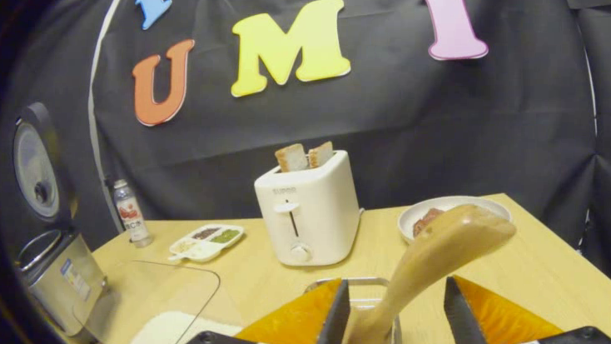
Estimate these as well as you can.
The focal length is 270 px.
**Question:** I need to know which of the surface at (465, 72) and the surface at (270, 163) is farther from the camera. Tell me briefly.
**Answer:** The more distant is the surface at (270, 163).

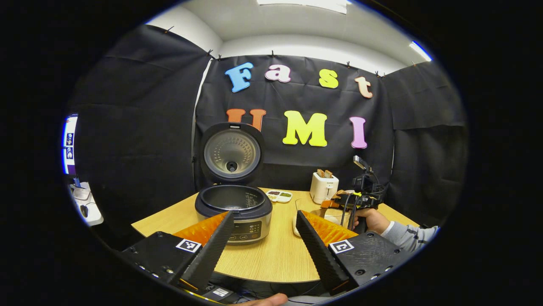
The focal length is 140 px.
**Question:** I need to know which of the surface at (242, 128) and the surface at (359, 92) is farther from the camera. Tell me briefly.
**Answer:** The more distant is the surface at (359, 92).

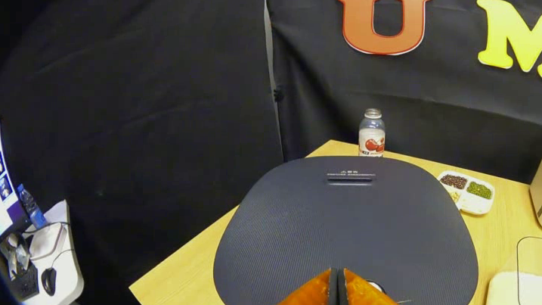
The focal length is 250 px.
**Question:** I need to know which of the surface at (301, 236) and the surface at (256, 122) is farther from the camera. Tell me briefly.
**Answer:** The more distant is the surface at (256, 122).

